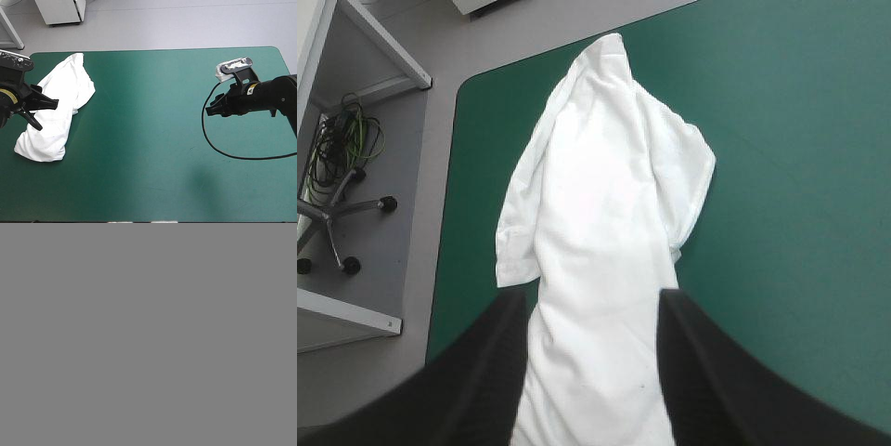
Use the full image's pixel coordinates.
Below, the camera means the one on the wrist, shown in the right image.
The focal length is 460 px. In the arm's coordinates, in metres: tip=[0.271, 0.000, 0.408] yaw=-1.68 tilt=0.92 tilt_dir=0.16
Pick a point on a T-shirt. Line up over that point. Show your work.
T-shirt: pixel (603, 205)
Going straight down, the gripper lands at: (727, 413)
Error right in the image ≈ -0.091 m
Error up in the image ≈ 0.204 m
Image right, in the arm's axes = (cos(yaw), sin(yaw)) = (cos(-1.68), sin(-1.68)) = (-0.109, -0.994)
Image up, in the arm's axes = (-sin(yaw), cos(yaw)) = (0.994, -0.109)
Move = error right × image right + error up × image up = -0.091 × (-0.109, -0.994) + 0.204 × (0.994, -0.109) = (0.213, 0.068) m
New position = tip + move = (0.271, 0.000) + (0.213, 0.068) = (0.484, 0.068) m
Distance to move = √(0.213² + 0.068²) = 0.224 m
Lined up before the move (within 0.02 m)? 0.224 ≥ 0.02, so no
